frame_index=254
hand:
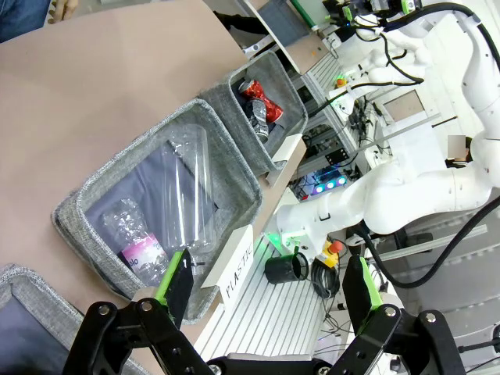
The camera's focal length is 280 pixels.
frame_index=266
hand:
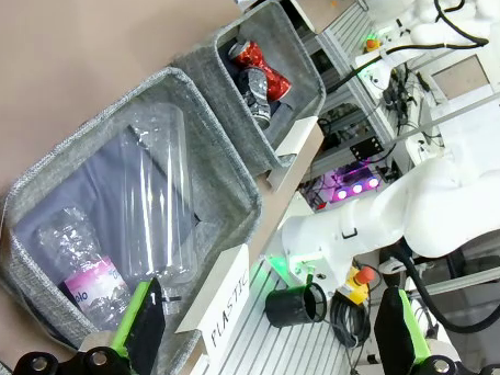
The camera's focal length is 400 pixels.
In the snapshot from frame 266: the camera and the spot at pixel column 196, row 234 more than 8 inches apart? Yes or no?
yes
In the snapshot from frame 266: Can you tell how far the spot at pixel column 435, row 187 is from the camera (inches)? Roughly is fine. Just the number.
25
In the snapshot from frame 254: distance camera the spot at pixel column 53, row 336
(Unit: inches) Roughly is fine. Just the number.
10
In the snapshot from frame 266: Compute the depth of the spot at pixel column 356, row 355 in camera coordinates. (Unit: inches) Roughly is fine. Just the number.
37
